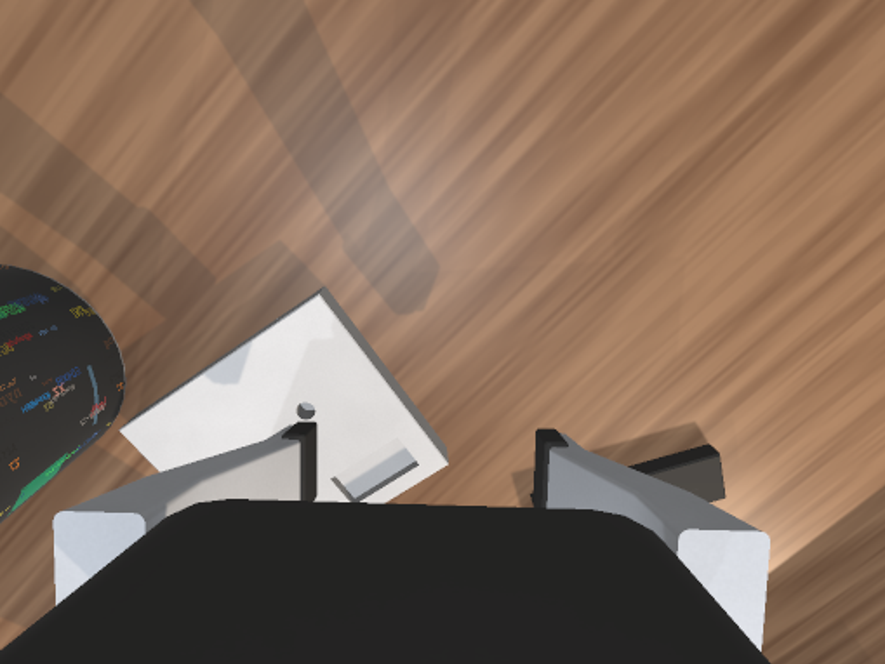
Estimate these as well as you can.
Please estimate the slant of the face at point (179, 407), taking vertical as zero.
90 degrees

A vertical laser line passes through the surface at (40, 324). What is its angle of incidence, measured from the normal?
90 degrees

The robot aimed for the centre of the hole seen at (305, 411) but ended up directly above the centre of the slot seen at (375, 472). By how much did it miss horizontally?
4 cm

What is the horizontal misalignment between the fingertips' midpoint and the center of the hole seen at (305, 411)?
4 cm

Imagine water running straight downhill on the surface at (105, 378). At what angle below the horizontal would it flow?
90 degrees

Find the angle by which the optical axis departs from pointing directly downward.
17 degrees

